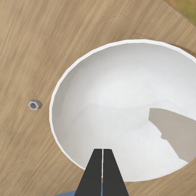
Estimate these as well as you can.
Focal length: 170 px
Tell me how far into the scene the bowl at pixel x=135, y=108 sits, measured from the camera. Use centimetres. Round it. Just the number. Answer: 23
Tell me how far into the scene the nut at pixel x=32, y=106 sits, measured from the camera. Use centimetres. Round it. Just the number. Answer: 24
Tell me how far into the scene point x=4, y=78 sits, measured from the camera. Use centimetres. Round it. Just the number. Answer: 23
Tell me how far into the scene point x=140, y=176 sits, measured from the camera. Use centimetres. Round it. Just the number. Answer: 23
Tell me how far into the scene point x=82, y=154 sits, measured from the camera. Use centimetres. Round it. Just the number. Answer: 23
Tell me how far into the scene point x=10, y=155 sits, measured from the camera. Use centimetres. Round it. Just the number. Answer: 29
